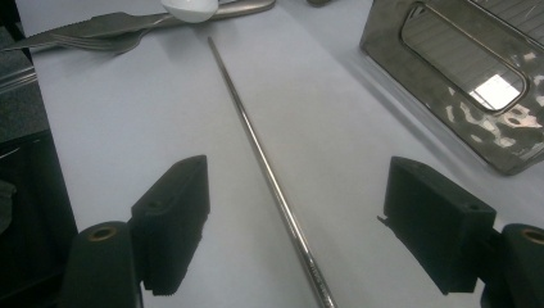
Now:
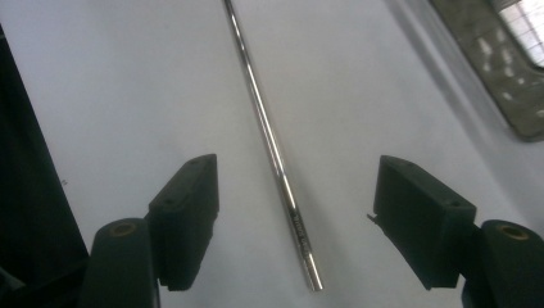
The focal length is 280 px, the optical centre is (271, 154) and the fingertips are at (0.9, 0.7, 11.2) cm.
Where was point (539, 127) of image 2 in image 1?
[514, 162]
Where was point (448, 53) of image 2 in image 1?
[418, 112]
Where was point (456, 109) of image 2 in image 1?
[437, 155]
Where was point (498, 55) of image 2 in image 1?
[458, 108]
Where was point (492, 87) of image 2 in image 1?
[461, 134]
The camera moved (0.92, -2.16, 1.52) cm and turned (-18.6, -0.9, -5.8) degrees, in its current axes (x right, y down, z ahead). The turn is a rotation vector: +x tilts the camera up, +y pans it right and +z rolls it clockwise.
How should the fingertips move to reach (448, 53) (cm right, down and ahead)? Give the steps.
Match in image 1: (418, 112)
Lens distortion: small
With the camera's turn undone = (418, 112) rotated by (18.6, 0.9, 5.8) degrees = (448, 28)
Shift in y = 28 - 53 = -25 px
Pixels from centre = 28 - 154 = -126 px
Depth = (focal length × move down - pixels from centre × move ahead) / shift = (280 × (-2.16) - (-126) × 1.52) / (-25) = (-604.8 - (-191.52)) / (-25) = -413.28 / (-25) = 16.5 cm
Right of the camera = (x - centre x) × depth / focal length = (448 - 271) × 16.5 / 280 = 10.4 cm
Down from the camera = (y - centre y) × depth / focal length = (53 - 154) × 16.5 / 280 = -6.0 cm
From the fingertips = (right, down, depth) - fingertips = (10.4, -6.0, 16.5) - (0.9, 0.7, 11.2) = (9.5, -6.7, 5.3) cm
Between the fingers? no
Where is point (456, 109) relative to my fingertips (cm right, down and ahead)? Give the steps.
Match in image 1: (437, 155)
Lens distortion: small
With the camera's turn undone = (437, 155) rotated by (18.6, 0.9, 5.8) degrees = (454, 79)
Shift in y = 79 - 109 = -30 px
Pixels from centre = 79 - 154 = -75 px
Depth = (focal length × move down - pixels from centre × move ahead) / shift = (280 × (-2.16) - (-75) × 1.52) / (-30) = (-604.8 - (-114)) / (-30) = -490.8 / (-30) = 16.4 cm
Right of the camera = (x - centre x) × depth / focal length = (456 - 271) × 16.4 / 280 = 10.8 cm
Down from the camera = (y - centre y) × depth / focal length = (109 - 154) × 16.4 / 280 = -2.6 cm
From the fingertips = (right, down, depth) - fingertips = (10.8, -2.6, 16.4) - (0.9, 0.7, 11.2) = (9.9, -3.3, 5.2) cm
Between the fingers? no
